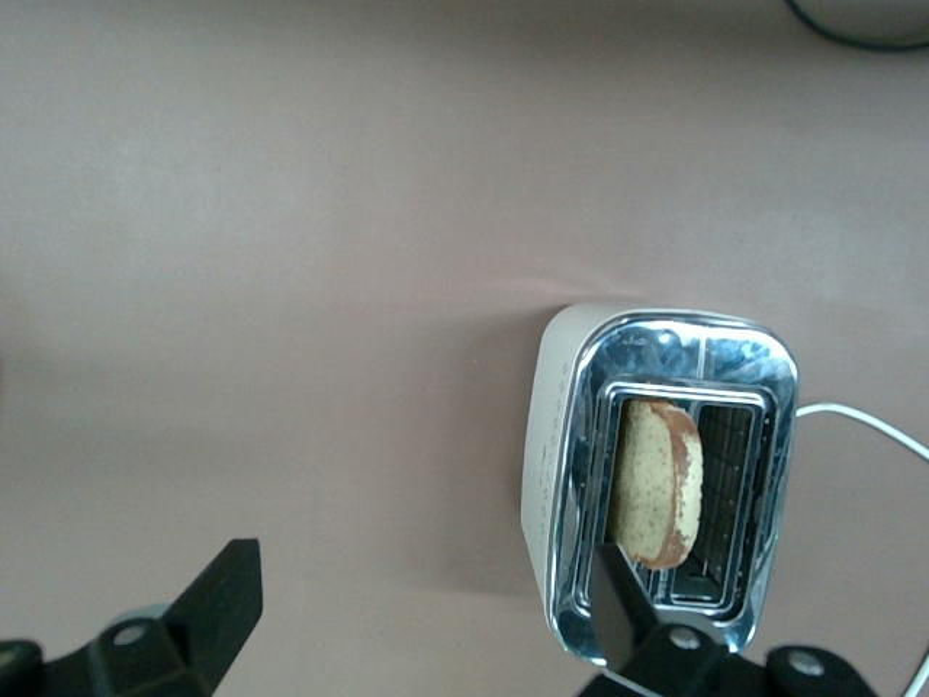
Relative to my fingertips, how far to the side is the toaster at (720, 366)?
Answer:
Right 0.175 meters
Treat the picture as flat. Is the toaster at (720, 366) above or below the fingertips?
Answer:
Above
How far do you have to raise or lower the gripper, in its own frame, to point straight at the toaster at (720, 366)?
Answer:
Up 0.027 meters
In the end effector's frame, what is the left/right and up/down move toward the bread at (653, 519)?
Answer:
Right 0.126 meters, down 0.064 meters
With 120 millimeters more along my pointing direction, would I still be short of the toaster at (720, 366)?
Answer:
Yes
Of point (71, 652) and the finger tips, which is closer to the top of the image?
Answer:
The finger tips
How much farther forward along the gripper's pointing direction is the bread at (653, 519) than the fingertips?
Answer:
Around 0.171 meters
